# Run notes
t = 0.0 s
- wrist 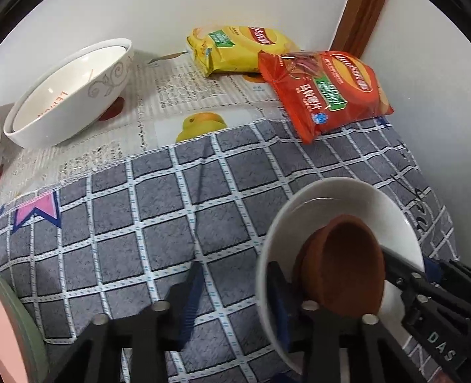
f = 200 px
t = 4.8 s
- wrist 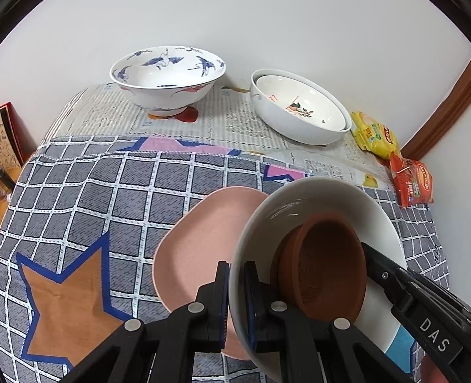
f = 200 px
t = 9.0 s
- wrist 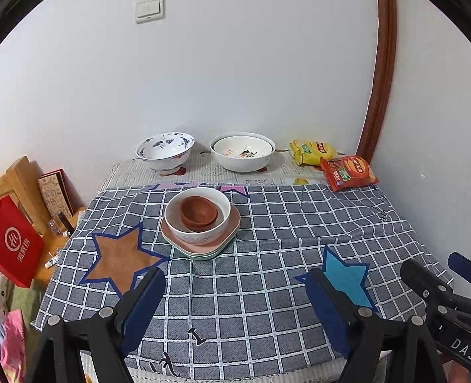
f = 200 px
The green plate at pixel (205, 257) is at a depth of 341 millimeters.
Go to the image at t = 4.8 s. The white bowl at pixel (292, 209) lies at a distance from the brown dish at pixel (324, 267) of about 46 millimeters.
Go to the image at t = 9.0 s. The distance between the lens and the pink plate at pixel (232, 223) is 384 millimeters.
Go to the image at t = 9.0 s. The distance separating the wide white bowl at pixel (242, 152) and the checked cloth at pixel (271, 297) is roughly 486 millimeters.
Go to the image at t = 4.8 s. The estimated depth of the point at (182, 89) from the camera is 231 millimeters.
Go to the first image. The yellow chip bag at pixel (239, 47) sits 220 millimeters from the camera.
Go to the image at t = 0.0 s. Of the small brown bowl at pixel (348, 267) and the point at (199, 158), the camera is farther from the point at (199, 158).
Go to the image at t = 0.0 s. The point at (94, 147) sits 171 millimeters from the camera.
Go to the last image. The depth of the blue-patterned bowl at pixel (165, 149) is 651 millimeters.
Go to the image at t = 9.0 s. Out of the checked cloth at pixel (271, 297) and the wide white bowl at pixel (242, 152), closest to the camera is the checked cloth.
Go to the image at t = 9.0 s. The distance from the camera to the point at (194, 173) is 602 millimeters.
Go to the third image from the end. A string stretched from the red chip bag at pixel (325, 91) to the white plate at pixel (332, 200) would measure 129 millimeters.
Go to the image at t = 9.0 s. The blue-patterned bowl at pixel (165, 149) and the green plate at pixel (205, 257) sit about 442 millimeters from each other.
